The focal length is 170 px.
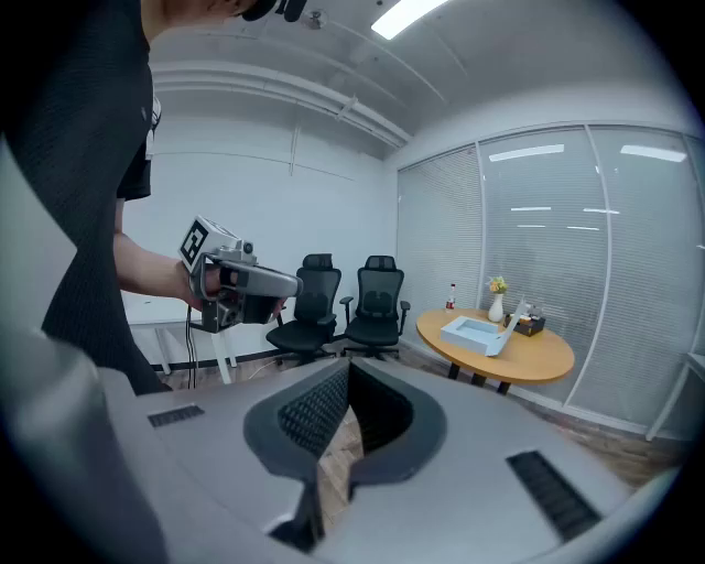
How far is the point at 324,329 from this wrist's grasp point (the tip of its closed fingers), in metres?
1.360

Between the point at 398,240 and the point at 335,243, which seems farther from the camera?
the point at 398,240

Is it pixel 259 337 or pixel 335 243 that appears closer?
pixel 259 337

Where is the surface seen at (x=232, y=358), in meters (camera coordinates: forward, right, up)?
(1.347, -1.233, -0.840)

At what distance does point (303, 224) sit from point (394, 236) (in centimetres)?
121.4

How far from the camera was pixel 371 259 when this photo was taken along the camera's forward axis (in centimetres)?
185.9

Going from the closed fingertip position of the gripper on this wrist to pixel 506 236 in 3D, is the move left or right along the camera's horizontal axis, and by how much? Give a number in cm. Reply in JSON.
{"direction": "right", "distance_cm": 132.1}

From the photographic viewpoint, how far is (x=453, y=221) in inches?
60.39

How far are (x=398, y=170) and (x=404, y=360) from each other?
247.4 centimetres

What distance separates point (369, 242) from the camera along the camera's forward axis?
2.231m

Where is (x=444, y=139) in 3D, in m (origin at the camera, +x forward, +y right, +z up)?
(1.453, 1.041, 1.586)

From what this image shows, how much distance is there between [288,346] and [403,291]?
1.547m

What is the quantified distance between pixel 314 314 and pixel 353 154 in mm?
2113

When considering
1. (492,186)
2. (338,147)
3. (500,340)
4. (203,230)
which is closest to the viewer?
(203,230)

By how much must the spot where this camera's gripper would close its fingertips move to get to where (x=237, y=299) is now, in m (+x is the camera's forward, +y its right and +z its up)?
(0.106, -0.166, 0.018)

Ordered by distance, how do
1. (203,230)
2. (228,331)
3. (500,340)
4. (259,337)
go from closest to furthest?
(203,230) < (500,340) < (228,331) < (259,337)

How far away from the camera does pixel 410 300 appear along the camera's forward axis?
2051mm

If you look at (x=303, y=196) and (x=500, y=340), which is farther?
(x=303, y=196)

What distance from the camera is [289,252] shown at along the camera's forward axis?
65.79 inches

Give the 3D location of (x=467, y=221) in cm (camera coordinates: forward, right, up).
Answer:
(140.9, 111.5, 53.2)

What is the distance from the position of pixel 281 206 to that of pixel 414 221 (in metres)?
1.559

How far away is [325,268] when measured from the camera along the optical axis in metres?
1.639

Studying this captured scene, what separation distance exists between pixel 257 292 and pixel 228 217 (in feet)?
5.506

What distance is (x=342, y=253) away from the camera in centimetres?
201.5

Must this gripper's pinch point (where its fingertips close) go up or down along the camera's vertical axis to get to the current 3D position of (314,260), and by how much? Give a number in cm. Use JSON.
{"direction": "up", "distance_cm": 21.0}

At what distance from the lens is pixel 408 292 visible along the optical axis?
207.5 centimetres

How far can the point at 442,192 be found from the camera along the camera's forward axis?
62.96 inches
